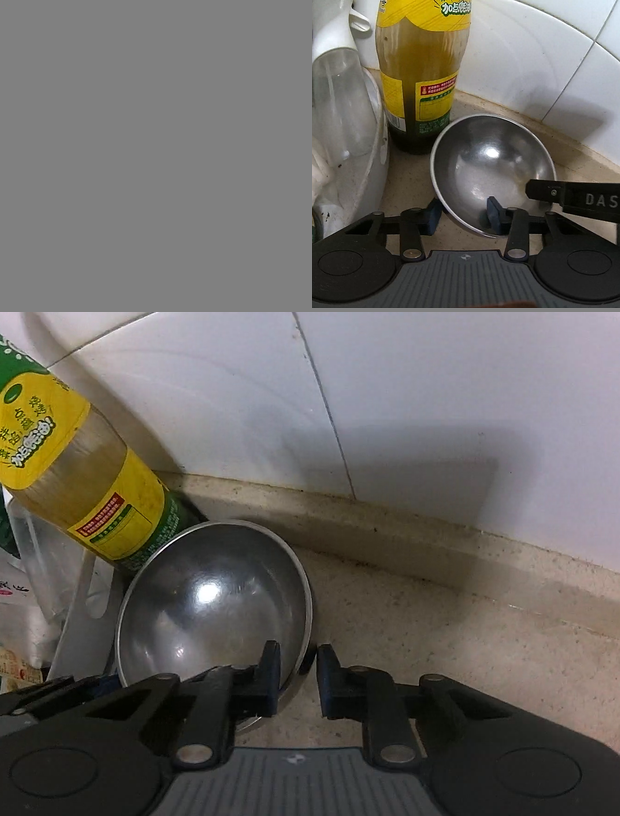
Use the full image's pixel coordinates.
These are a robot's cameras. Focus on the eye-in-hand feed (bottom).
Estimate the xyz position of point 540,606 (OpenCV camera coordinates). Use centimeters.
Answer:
(12.6, 2.2, 15.6)

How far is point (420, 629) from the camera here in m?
0.184

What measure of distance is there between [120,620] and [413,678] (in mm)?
160

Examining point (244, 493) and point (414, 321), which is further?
point (244, 493)

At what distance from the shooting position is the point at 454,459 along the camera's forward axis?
0.410 ft

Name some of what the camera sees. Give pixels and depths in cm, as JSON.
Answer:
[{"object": "steel bowl", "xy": [208, 604], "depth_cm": 18.1}]

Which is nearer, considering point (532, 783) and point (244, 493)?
point (532, 783)

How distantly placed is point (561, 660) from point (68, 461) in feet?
0.924

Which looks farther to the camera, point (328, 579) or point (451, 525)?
point (328, 579)

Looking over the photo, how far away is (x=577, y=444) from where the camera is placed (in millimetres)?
86

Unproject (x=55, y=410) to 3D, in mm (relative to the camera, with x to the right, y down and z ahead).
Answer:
(-122, -75, 120)

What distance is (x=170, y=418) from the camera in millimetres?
182

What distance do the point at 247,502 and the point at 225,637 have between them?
0.084 metres

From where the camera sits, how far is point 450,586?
18.8 centimetres

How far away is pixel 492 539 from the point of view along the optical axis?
152mm

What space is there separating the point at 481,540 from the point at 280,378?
11.8 centimetres

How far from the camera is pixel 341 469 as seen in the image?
166 millimetres

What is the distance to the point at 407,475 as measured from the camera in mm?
148
